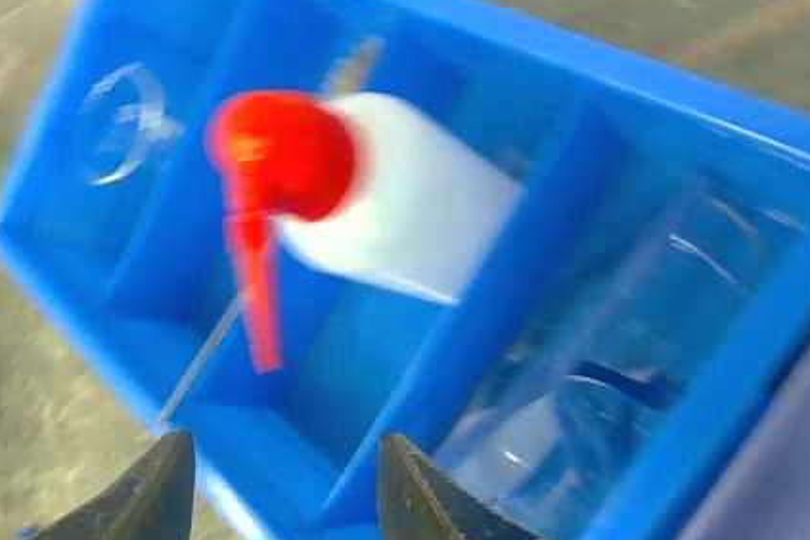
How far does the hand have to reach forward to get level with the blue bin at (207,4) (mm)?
Around 318 millimetres forward.

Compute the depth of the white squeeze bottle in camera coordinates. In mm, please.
About 217 millimetres from the camera.

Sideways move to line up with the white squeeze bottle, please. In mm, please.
That's 23 millimetres right.

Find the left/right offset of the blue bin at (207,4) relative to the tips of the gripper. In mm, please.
Close to 43 millimetres left.

